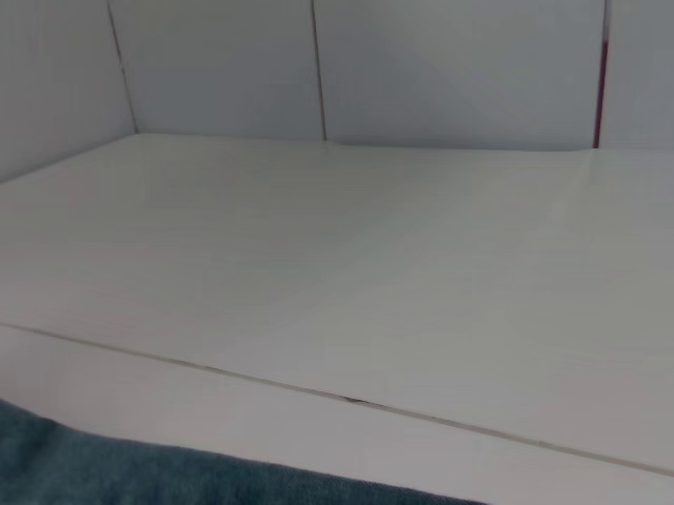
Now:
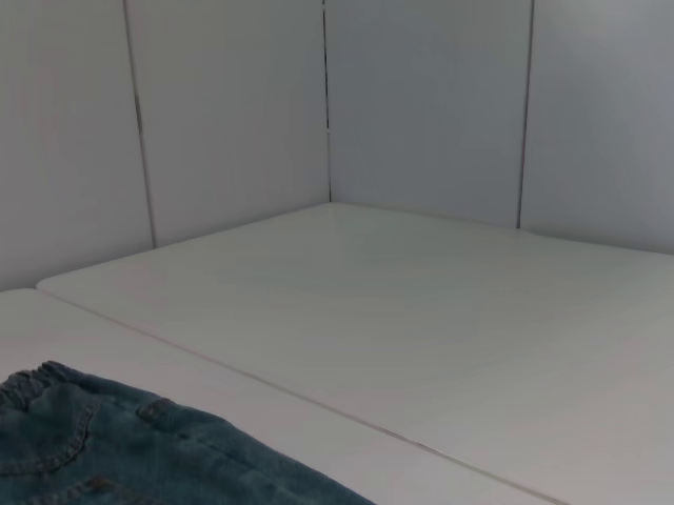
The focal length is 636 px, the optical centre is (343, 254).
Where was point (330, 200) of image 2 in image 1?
[135, 131]
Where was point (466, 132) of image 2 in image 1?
[261, 46]
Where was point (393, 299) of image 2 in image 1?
[196, 228]
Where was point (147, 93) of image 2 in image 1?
out of view
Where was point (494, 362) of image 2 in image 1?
[290, 276]
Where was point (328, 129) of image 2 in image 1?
[118, 54]
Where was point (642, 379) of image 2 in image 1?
[420, 270]
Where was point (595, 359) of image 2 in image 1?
[381, 258]
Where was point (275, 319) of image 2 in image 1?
[67, 267]
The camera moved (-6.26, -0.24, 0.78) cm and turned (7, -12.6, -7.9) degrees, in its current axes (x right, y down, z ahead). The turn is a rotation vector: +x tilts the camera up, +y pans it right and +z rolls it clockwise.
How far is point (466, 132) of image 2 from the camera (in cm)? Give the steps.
Same point in image 1: (261, 46)
Lens distortion: small
With the camera's turn undone = (261, 46) rotated by (-7, 12.6, 7.9) degrees = (425, 130)
Disparity in x = 425 − 466 = -41 px
Pixels from centre = 425 − 343 = 82 px
Depth = (focal length × move right − pixels from centre × move ahead) ÷ disparity = (636 × (-6.26) − 82 × 0.78) ÷ (-41) = (-3981.36 − 63.96) ÷ (-41) = -4045.32 ÷ (-41) = 98.7 cm
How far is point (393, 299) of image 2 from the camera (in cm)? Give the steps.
Same point in image 1: (196, 228)
Lens distortion: small
With the camera's turn undone = (196, 228) rotated by (-7, 12.6, 7.9) degrees = (338, 296)
Disparity in x = 338 − 393 = -55 px
Pixels from centre = 338 − 343 = -5 px
Depth = (focal length × move right − pixels from centre × move ahead) ÷ disparity = (636 × (-6.26) − (-5) × 0.78) ÷ (-55) = (-3981.36 − (-3.9)) ÷ (-55) = -3977.46 ÷ (-55) = 72.3 cm
